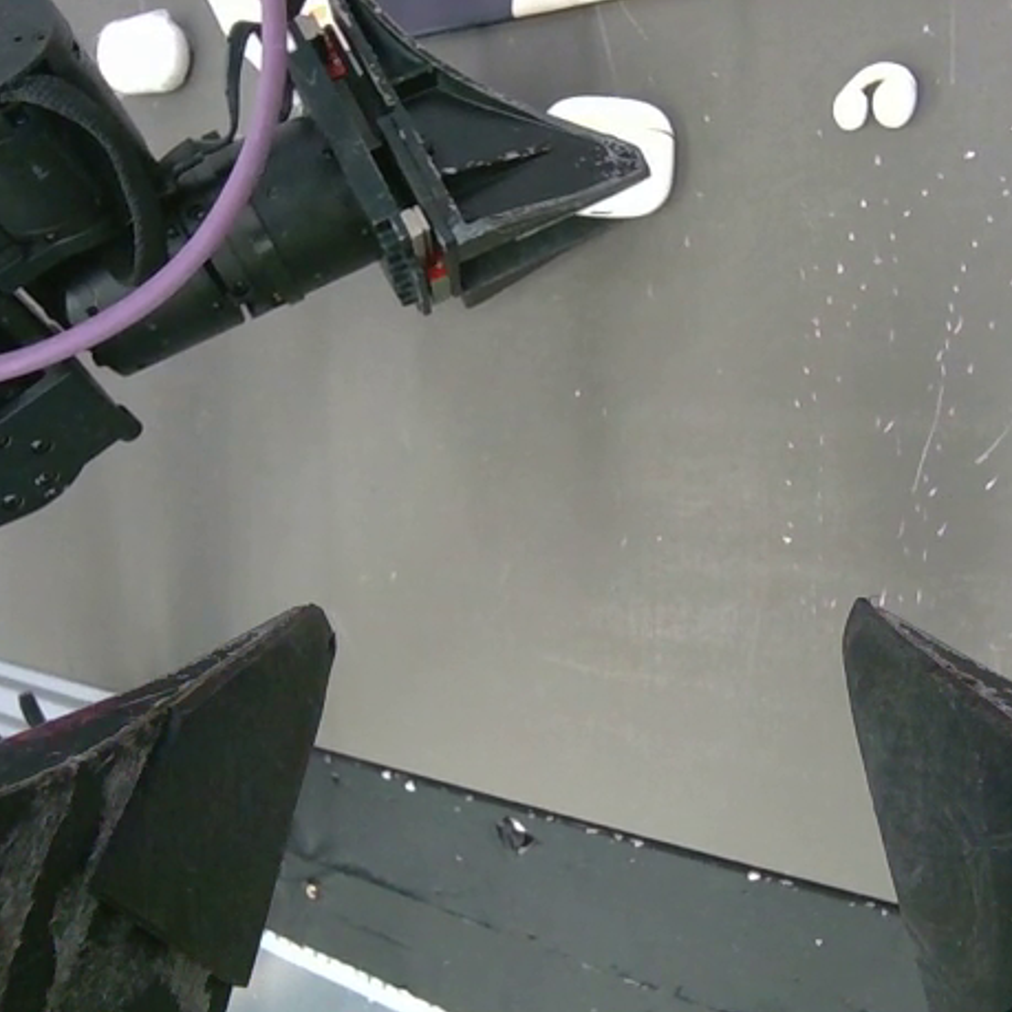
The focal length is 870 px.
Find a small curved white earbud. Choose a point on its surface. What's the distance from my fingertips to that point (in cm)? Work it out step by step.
Where the fingertips would meet: pixel (586, 623), depth ~ 14.9 cm
Small curved white earbud: pixel (889, 80), depth ~ 29.2 cm
Ahead = object depth - fingertip depth = 29.2 - 14.9 = 14.3 cm
Right of the fingertips ~ 10.0 cm
Down from the fingertips ~ -16.5 cm
Total distance = sqrt(ahead**2 + right**2 + down**2) = sqrt(14.3**2 + 10.0**2 + (-16.5)**2) = 24.0 cm
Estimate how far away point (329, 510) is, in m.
0.461
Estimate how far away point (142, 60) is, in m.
0.485
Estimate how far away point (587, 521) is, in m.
0.378
